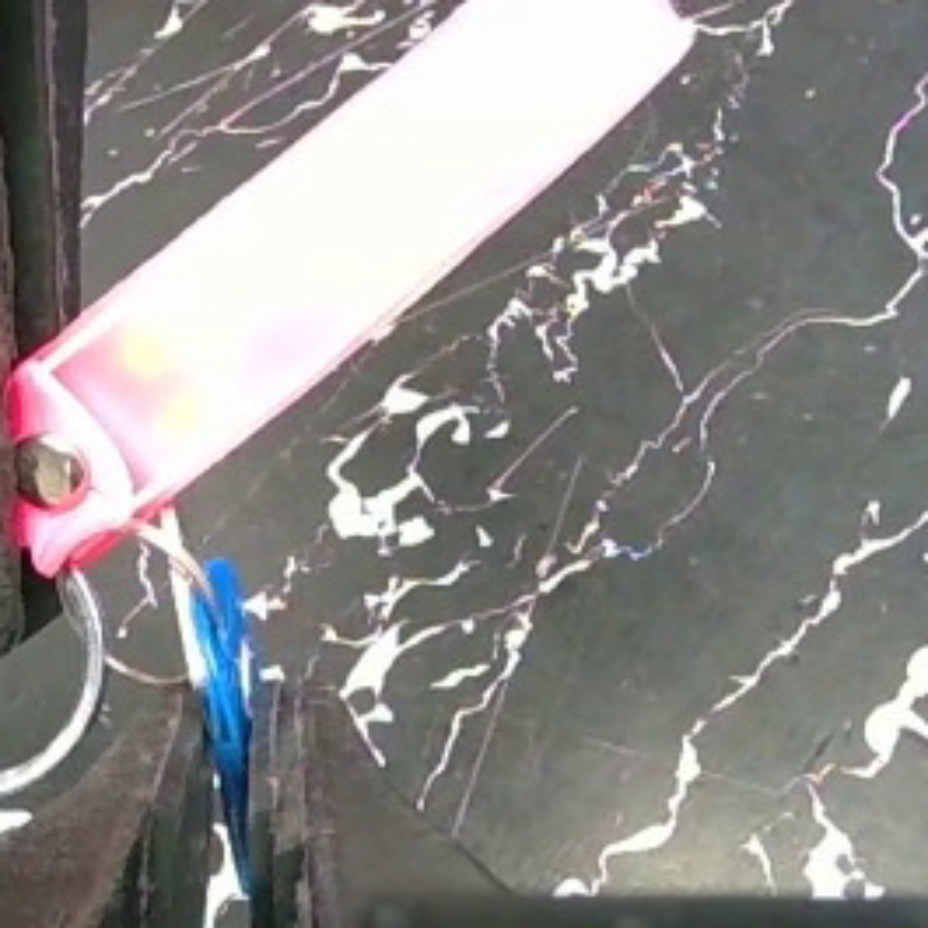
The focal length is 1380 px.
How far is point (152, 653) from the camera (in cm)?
31.1
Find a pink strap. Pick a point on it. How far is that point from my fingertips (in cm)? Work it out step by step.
Where the fingertips would meet: at (235, 700), depth ≈ 14.9 cm
Pink strap: at (302, 267), depth ≈ 12.6 cm
Forward = object depth − fingertip depth = 12.6 − 14.9 = -2.3 cm
Right of the fingertips ≈ 0.7 cm
Down from the fingertips ≈ -4.2 cm
Straight-line distance = √(forward² + right² + down²) = √((-2.3)² + 0.7² + (-4.2)²) = 4.8 cm
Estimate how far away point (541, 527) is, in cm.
30.1
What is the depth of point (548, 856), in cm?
27.2
